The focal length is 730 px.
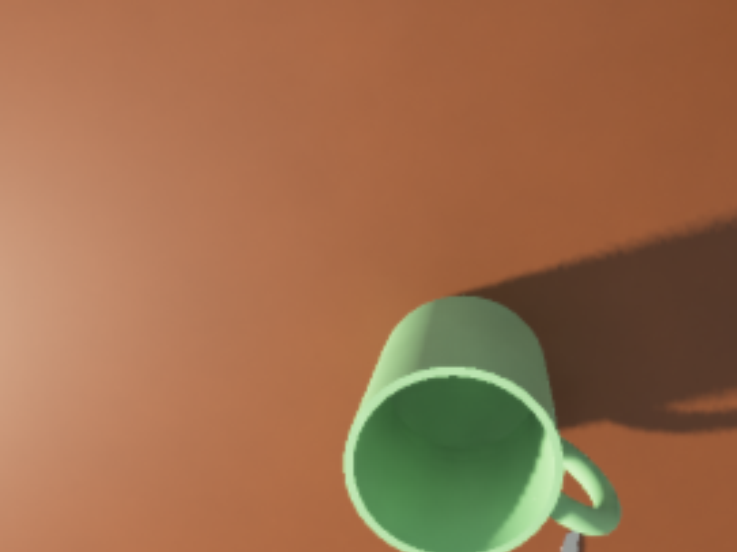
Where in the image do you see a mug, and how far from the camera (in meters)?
(466, 439), 0.319 meters

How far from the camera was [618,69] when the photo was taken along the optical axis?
0.28m

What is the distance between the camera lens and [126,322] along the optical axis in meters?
0.34

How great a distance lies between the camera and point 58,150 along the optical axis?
320mm

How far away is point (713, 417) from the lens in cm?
30.2

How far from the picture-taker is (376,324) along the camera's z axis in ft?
1.04

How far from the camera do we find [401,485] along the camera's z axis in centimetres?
27.8

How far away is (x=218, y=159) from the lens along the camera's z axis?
1.018 feet
